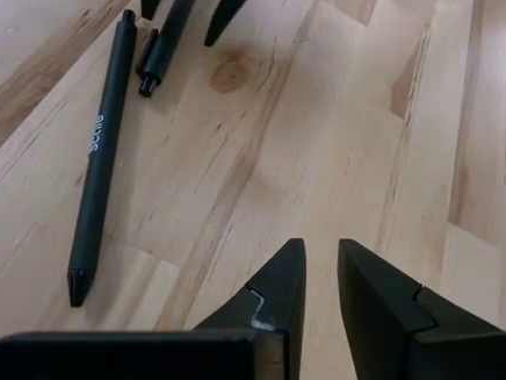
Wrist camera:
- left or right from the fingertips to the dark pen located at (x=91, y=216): left
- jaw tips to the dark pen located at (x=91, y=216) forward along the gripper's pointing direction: 4.2 cm
